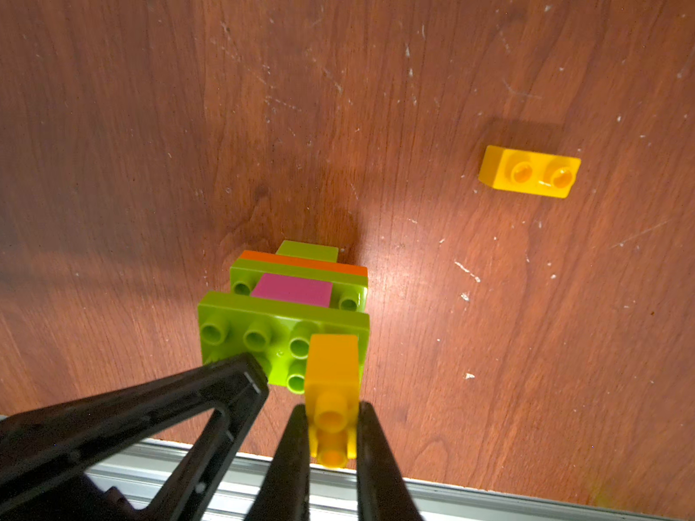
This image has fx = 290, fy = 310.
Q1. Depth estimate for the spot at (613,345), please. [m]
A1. about 0.183 meters

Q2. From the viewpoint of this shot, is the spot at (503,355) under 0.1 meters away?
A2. no

